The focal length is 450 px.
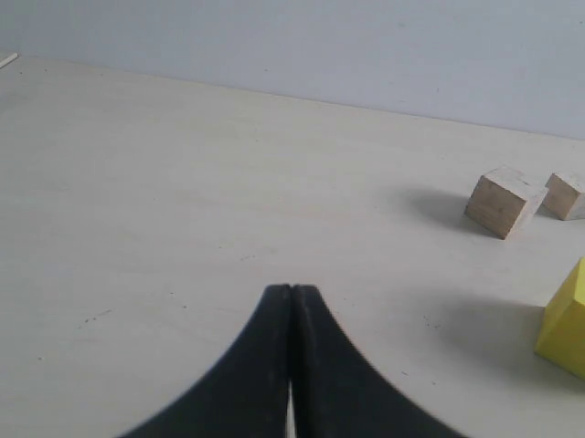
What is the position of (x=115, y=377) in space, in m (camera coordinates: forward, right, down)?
(0.280, -0.108, 0.110)

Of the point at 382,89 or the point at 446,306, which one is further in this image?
the point at 382,89

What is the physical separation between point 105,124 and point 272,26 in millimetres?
255

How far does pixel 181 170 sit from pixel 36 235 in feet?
0.497

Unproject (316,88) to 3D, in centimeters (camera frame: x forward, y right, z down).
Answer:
(66.2, 3.8, -16.2)

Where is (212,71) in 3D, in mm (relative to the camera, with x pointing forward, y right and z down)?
(650, -113, -184)

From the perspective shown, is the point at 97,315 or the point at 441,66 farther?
the point at 441,66

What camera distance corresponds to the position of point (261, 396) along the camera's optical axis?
6.8cm

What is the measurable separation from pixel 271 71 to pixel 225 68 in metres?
0.067

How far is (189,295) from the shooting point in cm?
34.0

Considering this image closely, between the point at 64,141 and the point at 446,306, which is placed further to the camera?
the point at 64,141

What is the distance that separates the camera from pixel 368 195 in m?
0.485

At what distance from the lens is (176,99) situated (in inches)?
23.88

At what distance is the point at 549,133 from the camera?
69.6 centimetres

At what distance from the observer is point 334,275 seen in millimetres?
380

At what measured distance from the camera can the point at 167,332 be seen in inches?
12.24

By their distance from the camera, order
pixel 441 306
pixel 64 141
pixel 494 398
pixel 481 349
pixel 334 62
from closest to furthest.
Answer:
pixel 494 398 < pixel 481 349 < pixel 441 306 < pixel 64 141 < pixel 334 62

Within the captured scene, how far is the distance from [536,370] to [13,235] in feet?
1.354

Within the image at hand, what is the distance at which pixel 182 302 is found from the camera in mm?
333

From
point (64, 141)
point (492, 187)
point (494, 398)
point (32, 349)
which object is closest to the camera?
point (32, 349)

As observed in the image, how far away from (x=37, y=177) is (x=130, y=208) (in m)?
0.098

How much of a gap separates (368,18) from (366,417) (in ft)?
2.004

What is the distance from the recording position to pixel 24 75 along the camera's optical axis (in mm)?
591
